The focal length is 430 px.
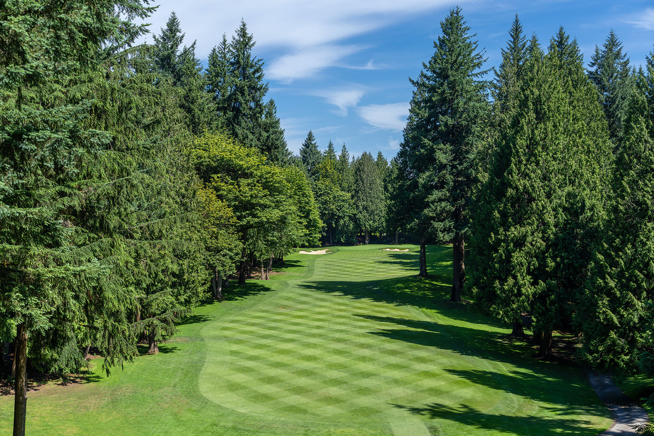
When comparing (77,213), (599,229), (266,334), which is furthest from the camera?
(266,334)

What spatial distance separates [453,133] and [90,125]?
1320 inches

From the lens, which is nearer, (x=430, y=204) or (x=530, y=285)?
(x=530, y=285)

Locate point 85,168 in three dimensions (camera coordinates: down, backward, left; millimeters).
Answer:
(-1657, -14547, 8121)

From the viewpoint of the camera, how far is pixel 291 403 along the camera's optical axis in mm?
18734

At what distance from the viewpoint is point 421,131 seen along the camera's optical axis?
137 ft

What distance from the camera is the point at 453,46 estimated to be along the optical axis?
1604 inches

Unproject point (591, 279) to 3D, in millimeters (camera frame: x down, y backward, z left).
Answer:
(2976, -20828, -12729)

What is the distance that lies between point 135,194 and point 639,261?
69.3ft

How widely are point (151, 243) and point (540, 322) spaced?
20891 millimetres

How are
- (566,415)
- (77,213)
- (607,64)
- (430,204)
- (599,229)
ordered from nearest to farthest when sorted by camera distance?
(77,213) < (566,415) < (599,229) < (430,204) < (607,64)

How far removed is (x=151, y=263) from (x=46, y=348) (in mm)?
7113

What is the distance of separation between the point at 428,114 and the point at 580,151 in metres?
16.2

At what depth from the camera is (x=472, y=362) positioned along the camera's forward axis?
24.1 metres

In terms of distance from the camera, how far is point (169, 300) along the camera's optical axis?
24.2 meters

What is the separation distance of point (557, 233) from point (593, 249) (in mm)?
2444

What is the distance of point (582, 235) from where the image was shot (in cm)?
2392

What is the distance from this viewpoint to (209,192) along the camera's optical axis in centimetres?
3969

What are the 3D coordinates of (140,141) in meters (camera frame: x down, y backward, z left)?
(-3.05, -17.27, 7.42)

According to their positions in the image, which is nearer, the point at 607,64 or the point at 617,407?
the point at 617,407

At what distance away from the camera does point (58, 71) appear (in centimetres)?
1138

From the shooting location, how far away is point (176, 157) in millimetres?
29125
